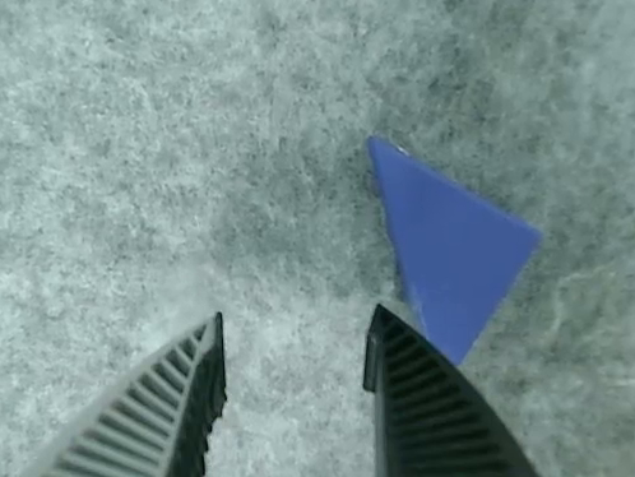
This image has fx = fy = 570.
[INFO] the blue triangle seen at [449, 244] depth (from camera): 13.6 centimetres
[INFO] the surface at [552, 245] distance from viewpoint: 14.6 centimetres
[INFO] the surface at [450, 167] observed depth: 14.1 centimetres
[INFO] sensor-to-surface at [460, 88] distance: 13.8 centimetres
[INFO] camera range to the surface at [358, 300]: 14.4 centimetres
